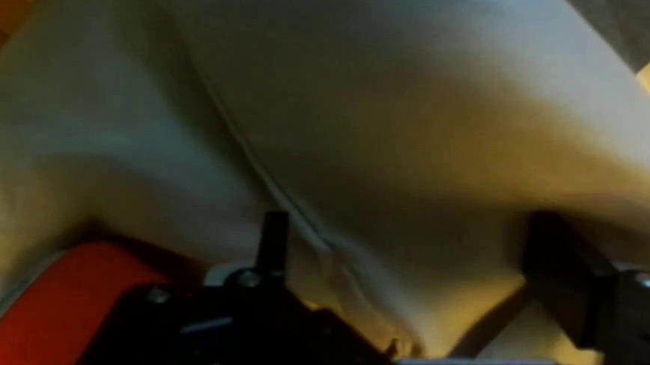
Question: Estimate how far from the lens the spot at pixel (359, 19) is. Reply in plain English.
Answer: The distance from the camera to the spot at pixel (359, 19) is 0.149 m.

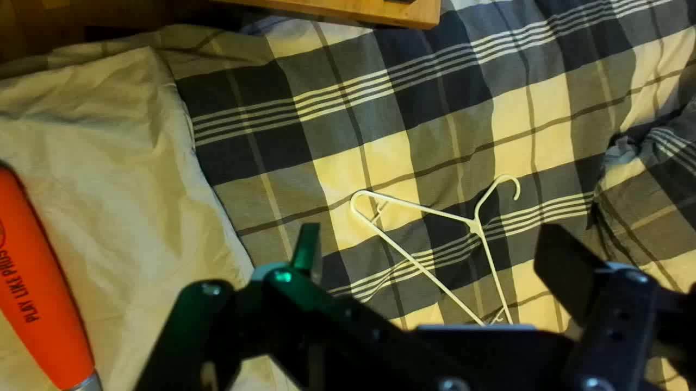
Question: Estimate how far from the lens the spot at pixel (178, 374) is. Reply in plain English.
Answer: The distance from the camera to the spot at pixel (178, 374) is 0.080 m.

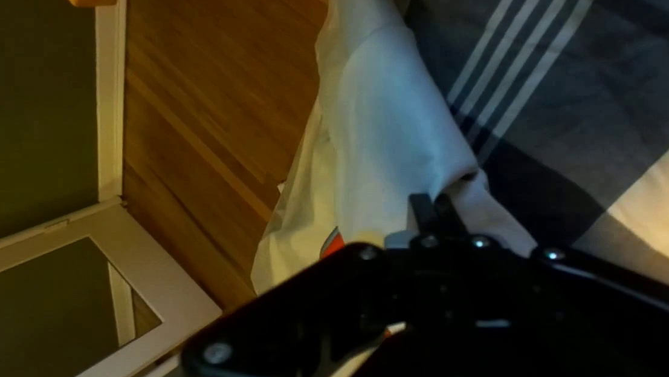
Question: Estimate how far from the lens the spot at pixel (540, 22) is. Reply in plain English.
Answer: The distance from the camera to the spot at pixel (540, 22) is 0.196 m.

